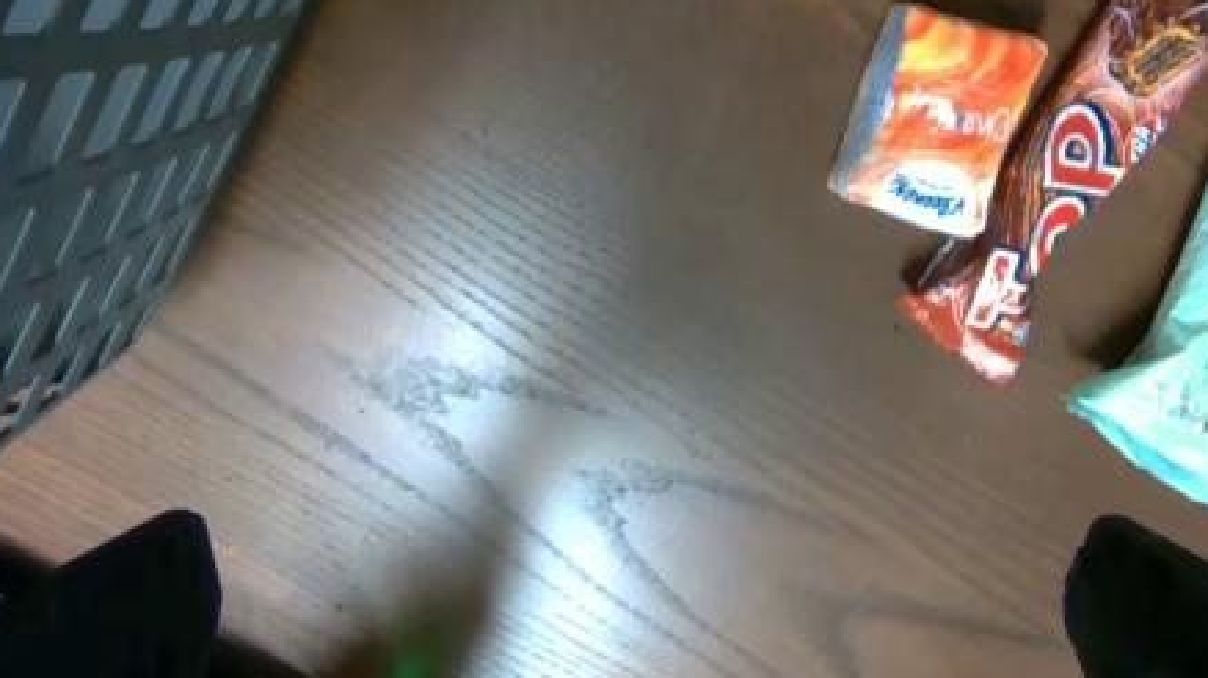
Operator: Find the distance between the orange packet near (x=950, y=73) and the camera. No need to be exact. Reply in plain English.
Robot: The depth of the orange packet near (x=950, y=73) is 0.31 m.
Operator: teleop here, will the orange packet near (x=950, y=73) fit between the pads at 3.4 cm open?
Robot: No
